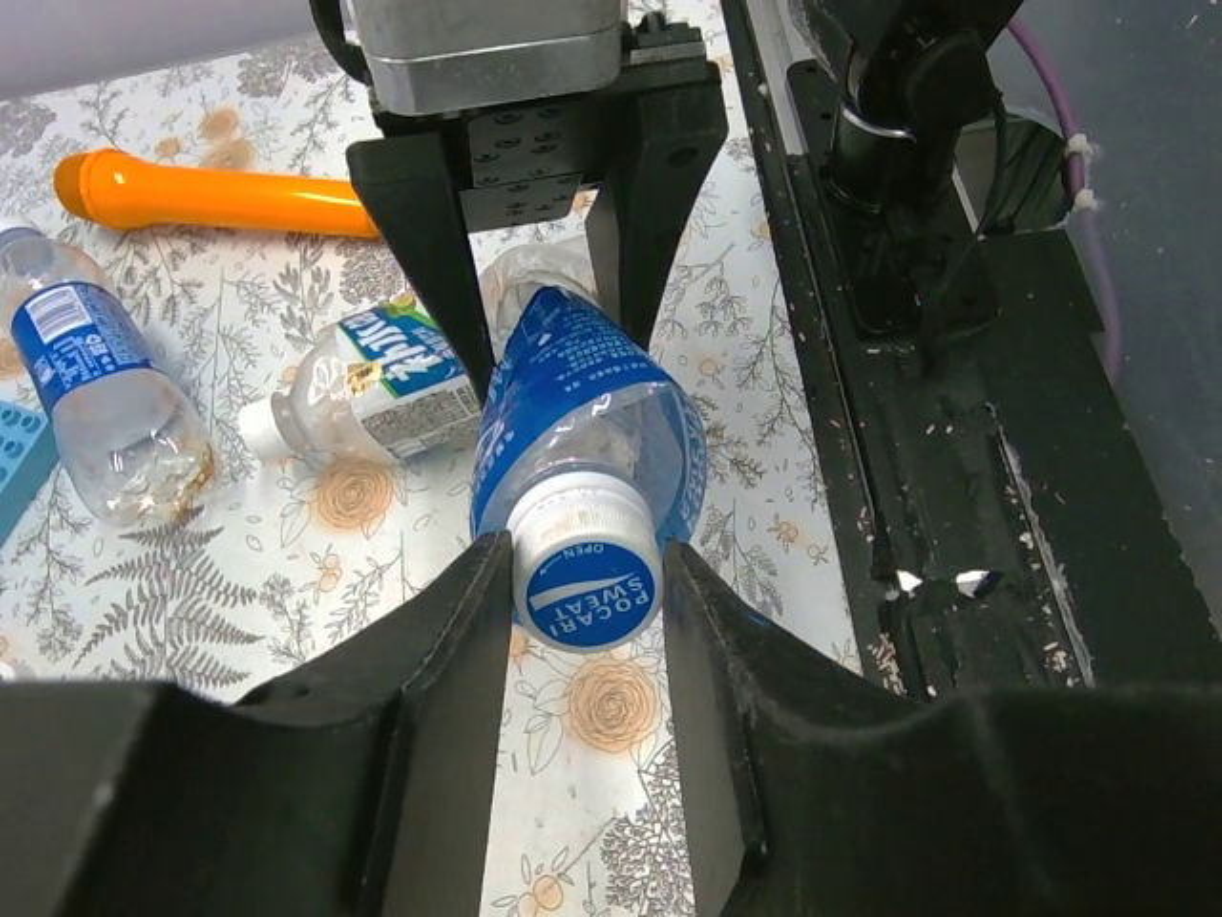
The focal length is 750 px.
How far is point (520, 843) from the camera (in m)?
0.31
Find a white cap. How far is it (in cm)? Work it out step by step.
Position in the image: (587, 558)
Edges: (576, 473), (595, 650)
Size in the image = √((595 - 576)² + (650 - 473)²) = 178 px
Actual size ≈ 3.5 cm
Depth = focal length · actual size / size in the image = 750 · 3.5 / 178 = 14.7 cm
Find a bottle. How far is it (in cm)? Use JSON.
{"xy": [592, 469], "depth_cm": 15.3}
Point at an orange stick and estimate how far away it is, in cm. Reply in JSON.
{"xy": [111, 190], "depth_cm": 45.4}
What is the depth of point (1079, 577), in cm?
31.7
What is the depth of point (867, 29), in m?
0.30
